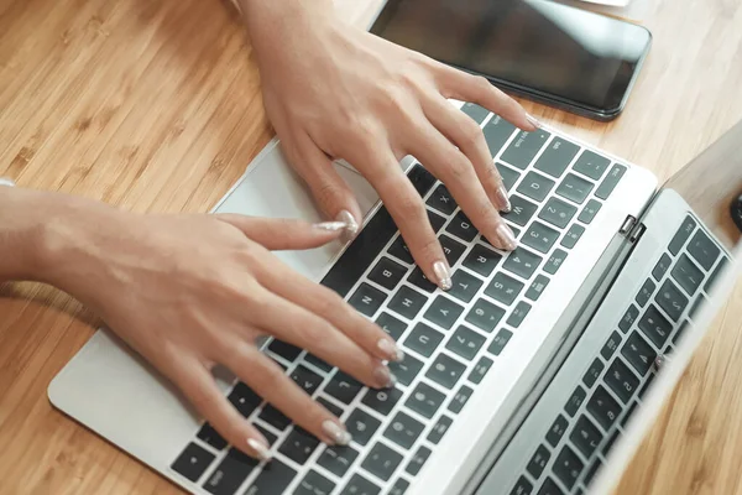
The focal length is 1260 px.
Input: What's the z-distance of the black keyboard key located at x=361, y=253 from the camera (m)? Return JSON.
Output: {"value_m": 0.712}
